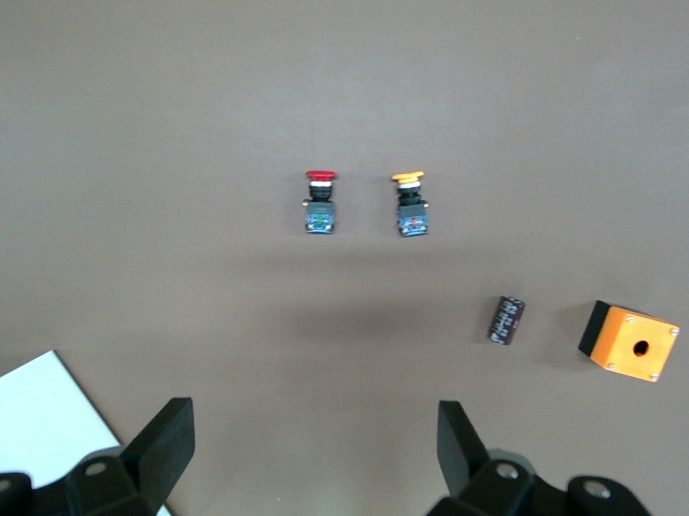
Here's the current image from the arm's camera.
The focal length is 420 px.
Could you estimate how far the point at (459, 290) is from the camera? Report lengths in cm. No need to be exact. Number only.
57
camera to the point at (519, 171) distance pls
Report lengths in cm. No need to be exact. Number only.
54
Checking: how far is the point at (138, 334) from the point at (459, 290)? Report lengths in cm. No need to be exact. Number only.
45
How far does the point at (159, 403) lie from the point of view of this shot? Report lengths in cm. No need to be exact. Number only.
61
